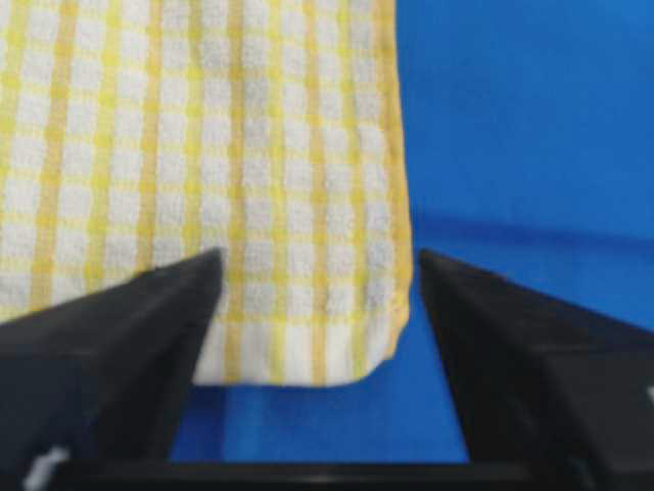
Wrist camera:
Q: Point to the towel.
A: x=205, y=153
